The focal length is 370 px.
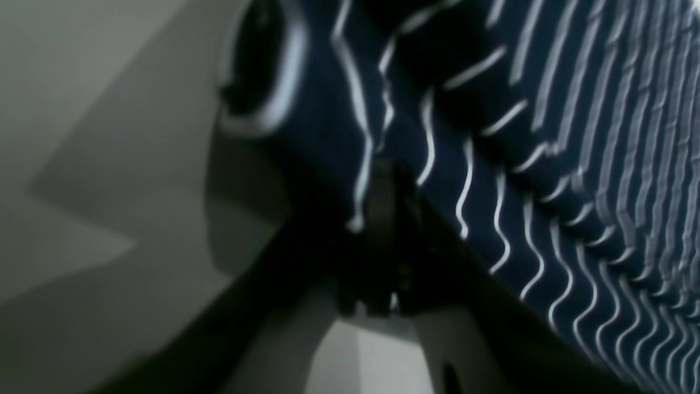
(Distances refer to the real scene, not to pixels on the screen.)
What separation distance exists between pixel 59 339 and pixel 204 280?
0.120 ft

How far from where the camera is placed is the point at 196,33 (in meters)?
0.12

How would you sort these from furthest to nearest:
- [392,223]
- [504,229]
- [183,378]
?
[504,229] > [392,223] > [183,378]

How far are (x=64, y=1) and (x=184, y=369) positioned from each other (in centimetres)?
10.8

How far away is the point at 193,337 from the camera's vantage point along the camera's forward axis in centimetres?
6.0

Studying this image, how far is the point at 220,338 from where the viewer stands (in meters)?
0.06

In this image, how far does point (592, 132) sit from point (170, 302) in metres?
0.22

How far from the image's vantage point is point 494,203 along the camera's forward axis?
0.525 feet

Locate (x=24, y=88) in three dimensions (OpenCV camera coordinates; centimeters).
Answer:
(-8.4, -2.8, 10.0)

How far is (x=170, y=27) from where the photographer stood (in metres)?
0.12

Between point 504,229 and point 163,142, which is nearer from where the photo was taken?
point 163,142

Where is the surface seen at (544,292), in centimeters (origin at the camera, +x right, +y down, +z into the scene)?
(9.4, 4.6, 17.2)

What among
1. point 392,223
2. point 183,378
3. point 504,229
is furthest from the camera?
point 504,229

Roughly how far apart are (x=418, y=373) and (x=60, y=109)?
0.15 meters

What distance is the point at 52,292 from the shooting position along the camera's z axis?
100mm

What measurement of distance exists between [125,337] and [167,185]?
4.4cm

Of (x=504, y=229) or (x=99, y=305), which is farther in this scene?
(x=504, y=229)

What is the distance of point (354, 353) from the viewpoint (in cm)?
13.6

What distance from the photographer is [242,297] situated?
0.07 meters

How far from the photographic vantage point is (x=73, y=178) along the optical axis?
10.4 centimetres

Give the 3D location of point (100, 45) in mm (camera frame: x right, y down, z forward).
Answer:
(-70, -43, 109)

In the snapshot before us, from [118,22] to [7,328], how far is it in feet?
0.28
